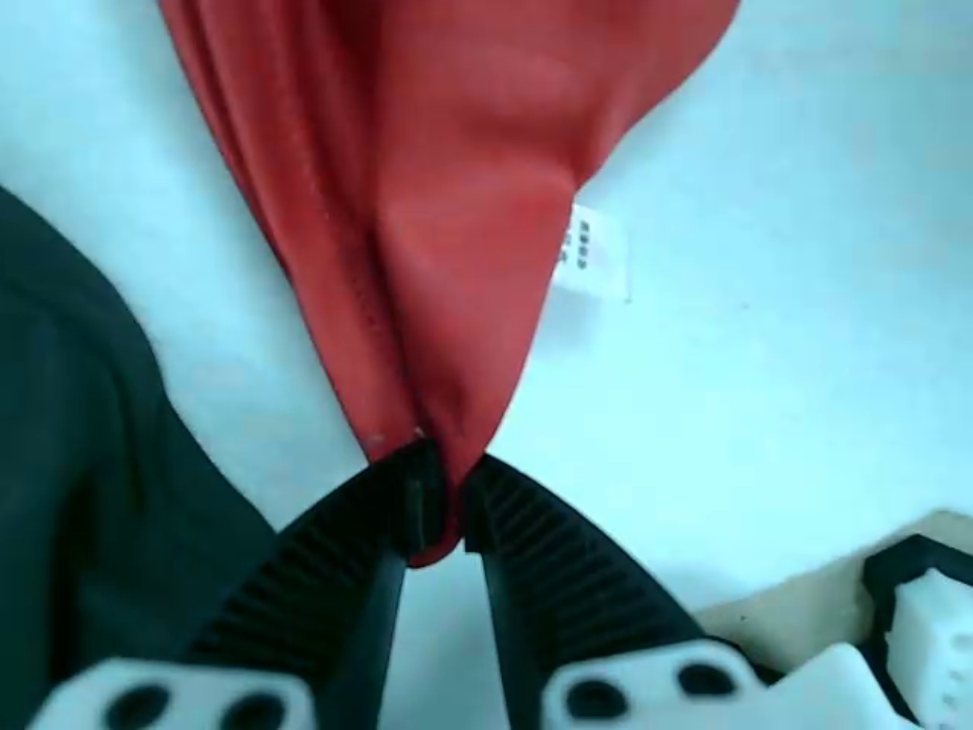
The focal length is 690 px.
Tell me if the small white label is wider than 2.5 centimetres.
(A) Yes (B) No
Answer: B
Along the viewing direction, how far away is the small white label?
(A) 28 centimetres (B) 61 centimetres (C) 131 centimetres (D) 13 centimetres
Answer: D
